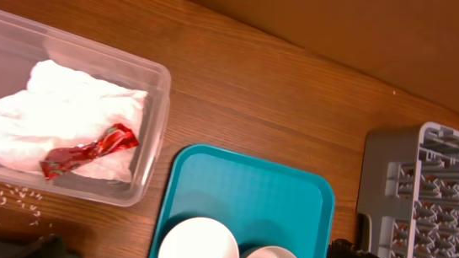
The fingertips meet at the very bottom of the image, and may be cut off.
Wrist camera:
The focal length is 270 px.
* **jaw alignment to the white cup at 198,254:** 0 cm right, 25 cm down
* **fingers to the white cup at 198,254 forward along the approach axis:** 24 cm
